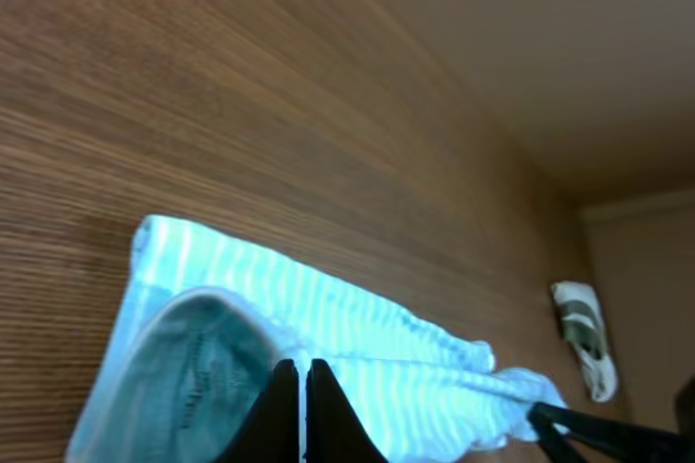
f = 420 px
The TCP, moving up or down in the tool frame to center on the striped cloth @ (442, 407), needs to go 10.9 cm down.
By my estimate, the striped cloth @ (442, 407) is 22.2 cm from the camera.
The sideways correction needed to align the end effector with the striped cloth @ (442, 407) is 7.2 cm right.
